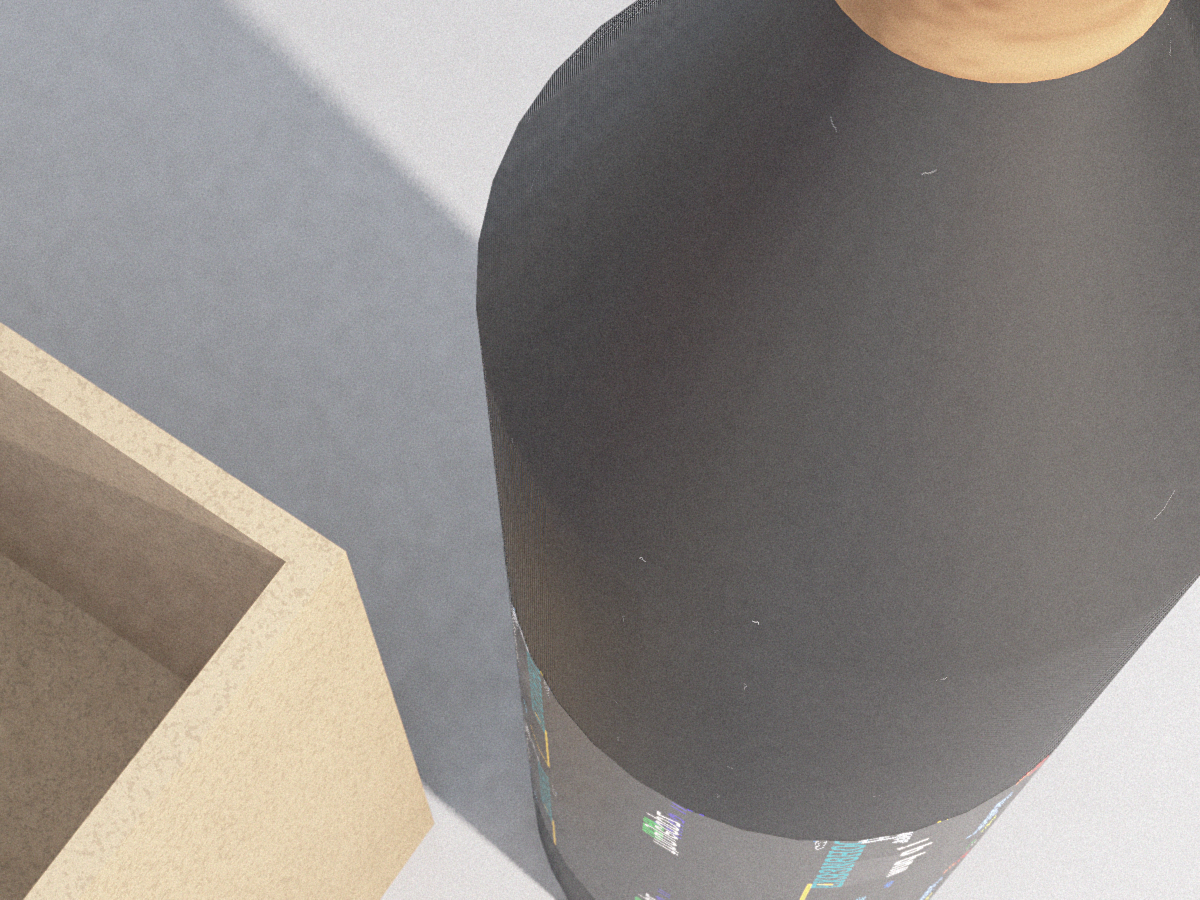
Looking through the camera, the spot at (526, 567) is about 25 centimetres away.
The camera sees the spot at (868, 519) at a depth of 19 centimetres.
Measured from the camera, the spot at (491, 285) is 22 centimetres away.
